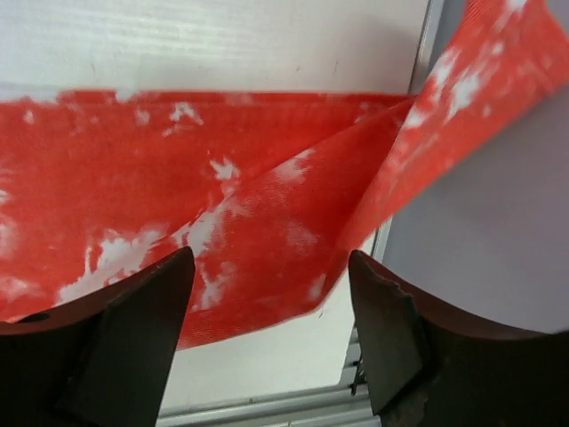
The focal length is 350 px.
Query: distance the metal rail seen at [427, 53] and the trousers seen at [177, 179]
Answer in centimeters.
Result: Around 17.4 cm.
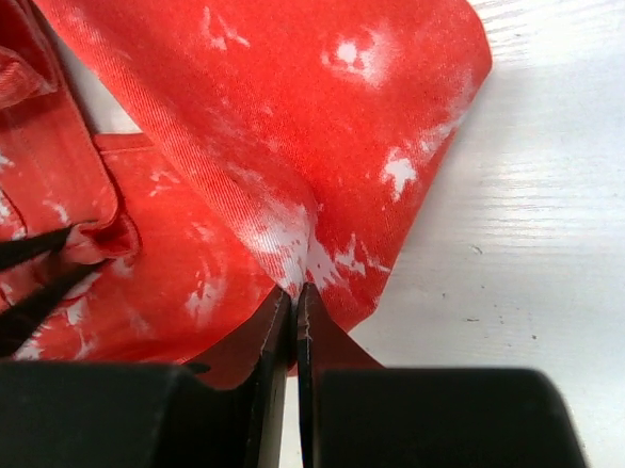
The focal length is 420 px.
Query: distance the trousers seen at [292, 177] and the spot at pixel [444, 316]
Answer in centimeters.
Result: Around 10.0 cm.
